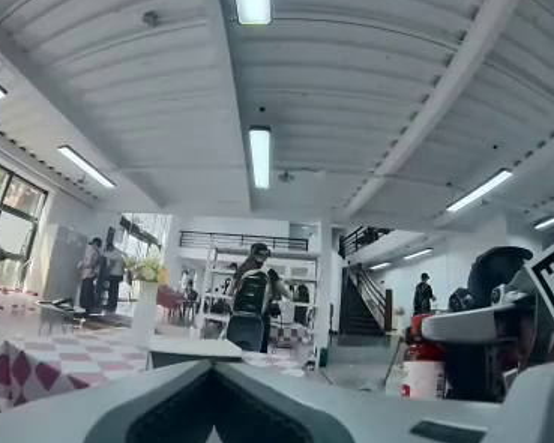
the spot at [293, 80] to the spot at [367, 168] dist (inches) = 74
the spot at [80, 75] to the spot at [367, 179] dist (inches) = 160
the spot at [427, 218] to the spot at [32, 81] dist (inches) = 265
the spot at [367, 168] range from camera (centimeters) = 340
